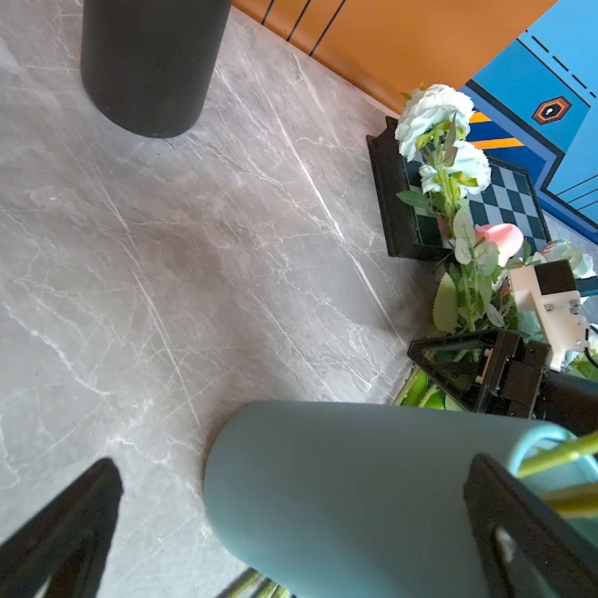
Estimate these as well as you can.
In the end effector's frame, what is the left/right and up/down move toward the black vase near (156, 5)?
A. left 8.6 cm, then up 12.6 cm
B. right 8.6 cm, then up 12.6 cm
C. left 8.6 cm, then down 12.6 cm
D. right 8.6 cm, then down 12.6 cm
A
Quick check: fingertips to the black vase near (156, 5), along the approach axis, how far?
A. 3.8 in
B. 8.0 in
B
